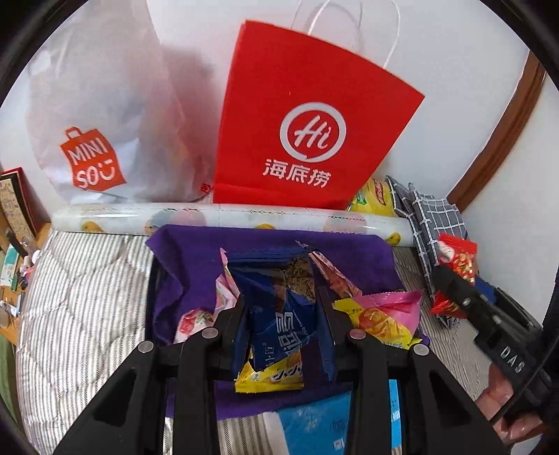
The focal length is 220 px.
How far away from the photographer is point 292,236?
291mm

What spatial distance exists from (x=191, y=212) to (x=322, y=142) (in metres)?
0.187

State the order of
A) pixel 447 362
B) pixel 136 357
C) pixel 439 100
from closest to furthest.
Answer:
1. pixel 136 357
2. pixel 447 362
3. pixel 439 100

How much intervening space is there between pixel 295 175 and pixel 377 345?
26.0 centimetres

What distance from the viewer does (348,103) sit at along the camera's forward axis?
20.9cm

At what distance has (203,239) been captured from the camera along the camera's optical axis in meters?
0.254

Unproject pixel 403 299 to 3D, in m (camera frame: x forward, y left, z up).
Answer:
(0.202, -0.130, -0.066)

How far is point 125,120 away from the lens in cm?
14.8

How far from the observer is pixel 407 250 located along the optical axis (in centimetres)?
41.2

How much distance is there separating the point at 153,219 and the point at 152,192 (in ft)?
0.125

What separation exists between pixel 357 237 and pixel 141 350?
31.9cm

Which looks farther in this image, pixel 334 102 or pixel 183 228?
pixel 183 228

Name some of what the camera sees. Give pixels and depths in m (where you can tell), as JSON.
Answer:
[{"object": "patterned roll", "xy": [245, 214], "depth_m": 0.268}, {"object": "white bag", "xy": [105, 116]}, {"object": "pink-and-yellow packet", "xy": [381, 315], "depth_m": 0.199}, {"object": "yellow packet", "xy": [269, 378], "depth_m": 0.162}, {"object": "red bag", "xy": [307, 116], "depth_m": 0.223}, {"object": "purple box", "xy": [266, 245]}]

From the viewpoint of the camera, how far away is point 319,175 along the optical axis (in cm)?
29.5

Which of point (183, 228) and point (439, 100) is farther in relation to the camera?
point (439, 100)

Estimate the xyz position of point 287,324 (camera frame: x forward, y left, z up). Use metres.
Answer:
(0.101, -0.002, -0.043)

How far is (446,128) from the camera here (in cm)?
35.1

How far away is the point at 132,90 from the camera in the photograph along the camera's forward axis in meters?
0.130
